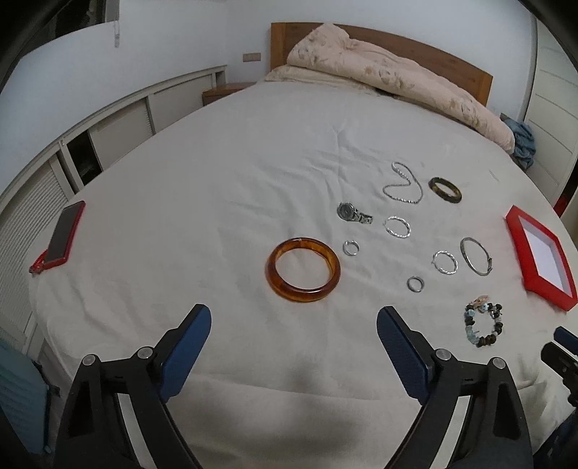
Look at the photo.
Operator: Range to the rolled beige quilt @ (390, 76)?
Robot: Approx. 93.1cm
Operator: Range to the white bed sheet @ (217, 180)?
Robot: Approx. 33.7cm
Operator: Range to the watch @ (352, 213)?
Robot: Approx. 29.3cm
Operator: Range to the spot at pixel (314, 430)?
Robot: Approx. 12.9cm
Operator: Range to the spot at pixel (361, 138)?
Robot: Approx. 48.5cm
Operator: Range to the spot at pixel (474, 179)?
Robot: Approx. 41.8cm
